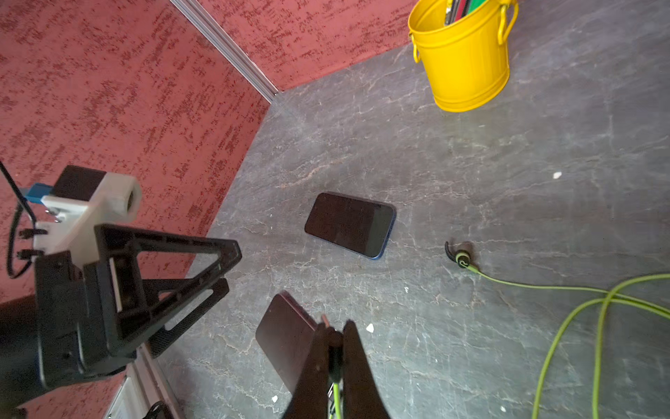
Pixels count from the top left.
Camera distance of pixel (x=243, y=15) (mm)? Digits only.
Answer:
566
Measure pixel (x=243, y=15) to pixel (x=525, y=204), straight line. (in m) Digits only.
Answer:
0.675
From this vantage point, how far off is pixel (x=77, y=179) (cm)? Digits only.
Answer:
17.6
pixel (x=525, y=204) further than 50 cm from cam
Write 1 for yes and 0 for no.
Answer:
0
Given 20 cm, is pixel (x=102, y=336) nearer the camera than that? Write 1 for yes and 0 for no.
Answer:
1
